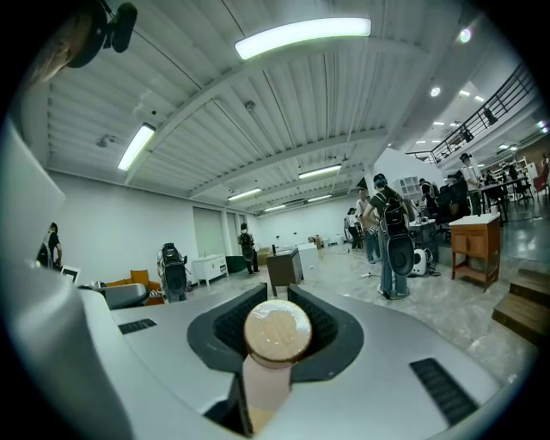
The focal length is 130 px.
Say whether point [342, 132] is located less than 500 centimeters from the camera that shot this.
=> Yes
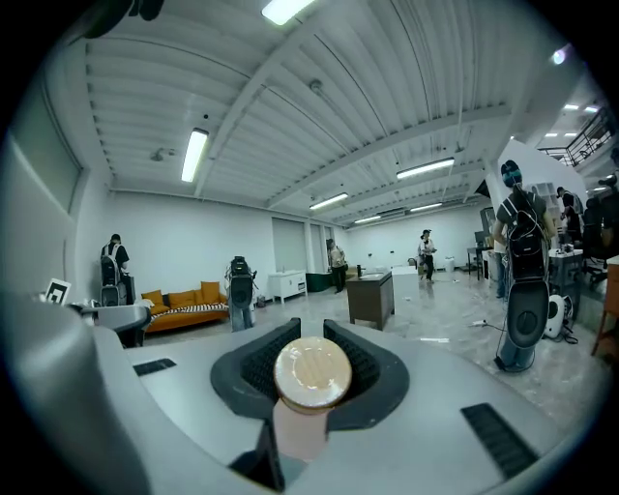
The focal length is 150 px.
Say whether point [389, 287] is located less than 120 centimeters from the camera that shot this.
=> No
